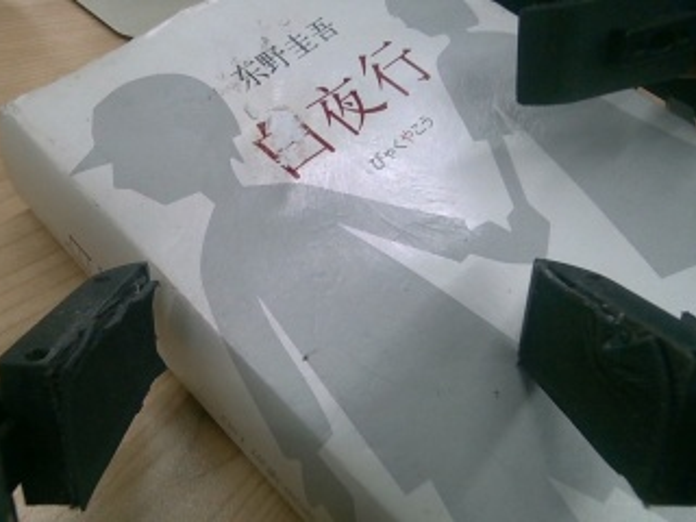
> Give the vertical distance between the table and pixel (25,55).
roughly 0.0 centimeters
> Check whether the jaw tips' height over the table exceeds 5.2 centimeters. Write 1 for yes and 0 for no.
0
